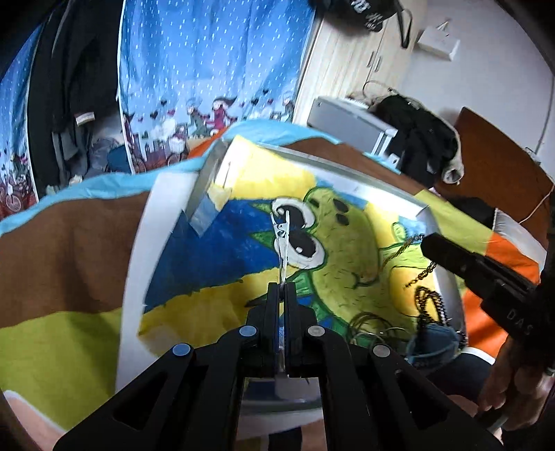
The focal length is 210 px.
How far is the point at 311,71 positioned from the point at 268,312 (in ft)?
3.098

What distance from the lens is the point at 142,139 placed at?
1.804 feet

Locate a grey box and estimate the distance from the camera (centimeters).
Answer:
(350, 117), 66.2 centimeters

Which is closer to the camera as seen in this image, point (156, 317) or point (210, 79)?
point (156, 317)

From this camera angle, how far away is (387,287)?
0.221 metres

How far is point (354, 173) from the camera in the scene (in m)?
0.265

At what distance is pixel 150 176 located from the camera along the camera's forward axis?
0.859 ft

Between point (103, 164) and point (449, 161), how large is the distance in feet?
4.974

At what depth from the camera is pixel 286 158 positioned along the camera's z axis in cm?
24.6

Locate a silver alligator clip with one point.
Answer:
(281, 239)

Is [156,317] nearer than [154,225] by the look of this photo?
Yes

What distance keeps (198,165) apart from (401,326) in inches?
12.43

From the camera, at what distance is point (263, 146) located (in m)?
0.230

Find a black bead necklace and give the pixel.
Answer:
(429, 305)

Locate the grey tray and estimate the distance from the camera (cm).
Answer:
[205,180], 19.2 cm

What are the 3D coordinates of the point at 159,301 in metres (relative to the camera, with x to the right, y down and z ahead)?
(-0.070, 0.040, 0.106)

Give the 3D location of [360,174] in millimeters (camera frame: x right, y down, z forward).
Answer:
(113, -82, 270)

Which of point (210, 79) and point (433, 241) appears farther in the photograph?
point (210, 79)

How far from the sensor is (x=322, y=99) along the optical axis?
77.3 cm

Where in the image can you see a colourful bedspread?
[69,243]

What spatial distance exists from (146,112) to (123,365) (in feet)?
2.279

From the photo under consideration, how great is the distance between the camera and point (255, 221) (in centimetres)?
21.1

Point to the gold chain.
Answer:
(421, 276)
